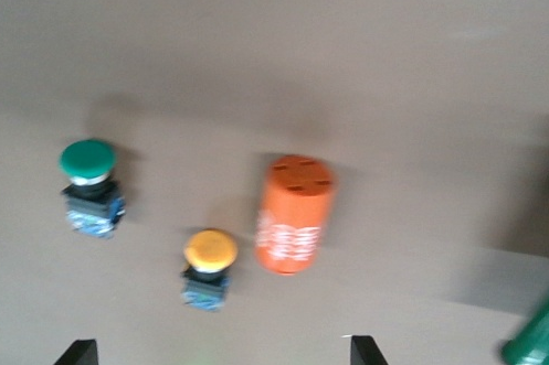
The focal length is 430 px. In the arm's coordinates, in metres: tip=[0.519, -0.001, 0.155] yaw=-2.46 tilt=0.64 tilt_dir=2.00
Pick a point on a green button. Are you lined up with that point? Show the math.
Green button: pixel (91, 182)
Spot straight below the gripper: (281, 122)
Error right in the image ≈ -0.133 m
Error up in the image ≈ -0.044 m
Image right, in the arm's axes = (cos(yaw), sin(yaw)) = (cos(-2.46), sin(-2.46)) = (-0.777, -0.630)
Image up, in the arm's axes = (-sin(yaw), cos(yaw)) = (0.630, -0.777)
Move = error right · image right + error up · image up = -0.133 · (-0.777, -0.630) + (-0.044) · (0.630, -0.777) = (0.076, 0.118) m
New position = tip + move = (0.519, -0.001) + (0.076, 0.118) = (0.595, 0.117) m
Length of the move = √(0.076² + 0.118²) = 0.140 m
Lined up (within 0.02 m)? 0.140 ≥ 0.02, so no
